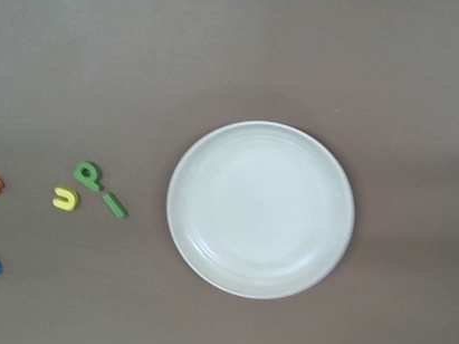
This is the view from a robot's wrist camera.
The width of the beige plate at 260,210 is 201 mm.
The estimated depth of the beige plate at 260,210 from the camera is 483 mm.
